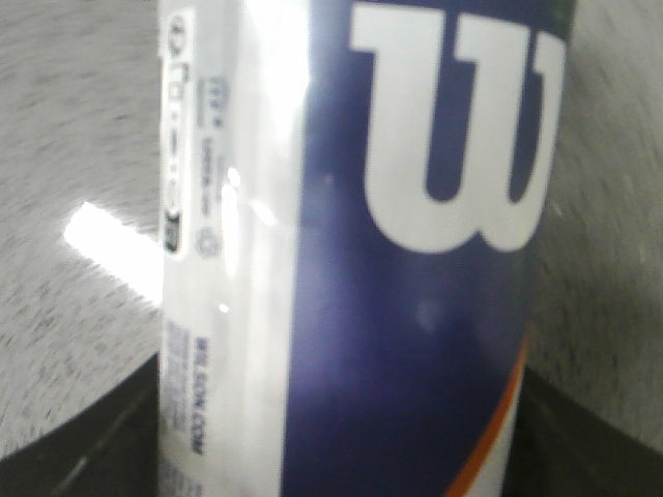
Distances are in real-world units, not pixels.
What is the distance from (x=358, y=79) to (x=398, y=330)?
3.4cm

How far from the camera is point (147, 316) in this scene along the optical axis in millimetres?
212

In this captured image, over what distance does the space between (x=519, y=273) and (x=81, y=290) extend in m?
0.19

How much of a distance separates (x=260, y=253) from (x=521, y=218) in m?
0.04

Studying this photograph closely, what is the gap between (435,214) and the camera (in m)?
0.07

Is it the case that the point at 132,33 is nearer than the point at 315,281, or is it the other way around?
the point at 315,281

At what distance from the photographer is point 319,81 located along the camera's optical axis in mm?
62

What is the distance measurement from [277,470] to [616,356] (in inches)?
7.07

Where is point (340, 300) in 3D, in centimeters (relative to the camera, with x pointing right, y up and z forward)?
(0.2, -0.9, 6.9)

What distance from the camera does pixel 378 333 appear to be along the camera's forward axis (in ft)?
0.23

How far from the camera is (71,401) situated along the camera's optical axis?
0.21 metres

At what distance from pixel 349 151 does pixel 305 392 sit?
0.03 meters

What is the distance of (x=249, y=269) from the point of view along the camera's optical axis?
0.224ft

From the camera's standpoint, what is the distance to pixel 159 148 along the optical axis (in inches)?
8.35

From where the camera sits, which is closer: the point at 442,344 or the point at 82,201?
the point at 442,344

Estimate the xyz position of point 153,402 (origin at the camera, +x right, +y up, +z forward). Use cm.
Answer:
(-2.8, -2.6, 8.1)

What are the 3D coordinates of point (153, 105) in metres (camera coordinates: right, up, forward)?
(-0.072, 0.054, 0.212)

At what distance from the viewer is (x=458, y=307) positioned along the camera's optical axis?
73 millimetres

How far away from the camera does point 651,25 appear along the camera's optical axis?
0.20m

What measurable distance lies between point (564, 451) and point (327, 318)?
3.6 cm

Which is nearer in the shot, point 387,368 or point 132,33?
point 387,368
